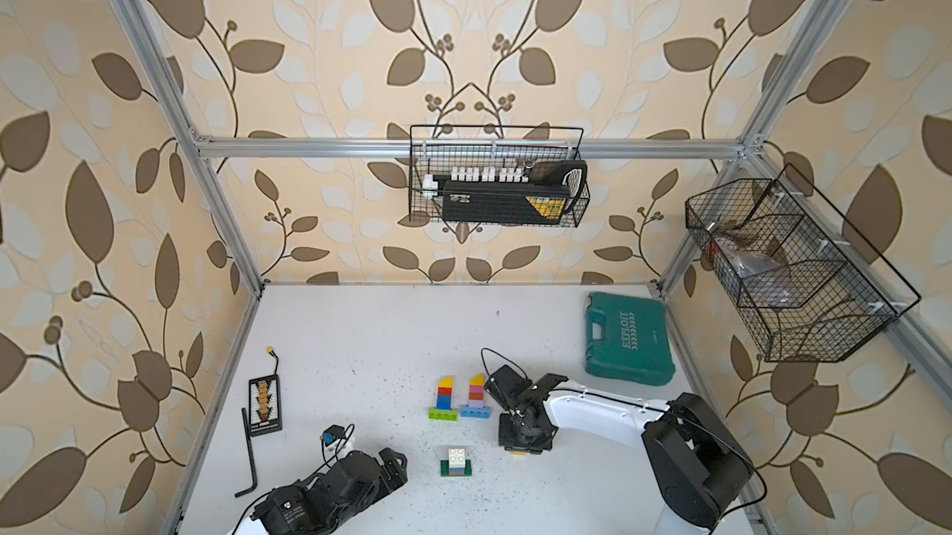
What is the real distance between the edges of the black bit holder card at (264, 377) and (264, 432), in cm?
12.9
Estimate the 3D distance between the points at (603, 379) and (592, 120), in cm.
57.3
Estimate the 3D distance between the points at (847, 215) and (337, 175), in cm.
97.2
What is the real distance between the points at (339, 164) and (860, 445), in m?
1.109
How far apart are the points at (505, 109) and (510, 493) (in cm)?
78.2
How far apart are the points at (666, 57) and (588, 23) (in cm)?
16.9
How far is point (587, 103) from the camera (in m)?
0.873
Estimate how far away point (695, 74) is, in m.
0.831
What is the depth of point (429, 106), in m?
0.880
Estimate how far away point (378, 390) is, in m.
1.015
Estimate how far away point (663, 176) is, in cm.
99.9
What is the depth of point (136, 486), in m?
0.789
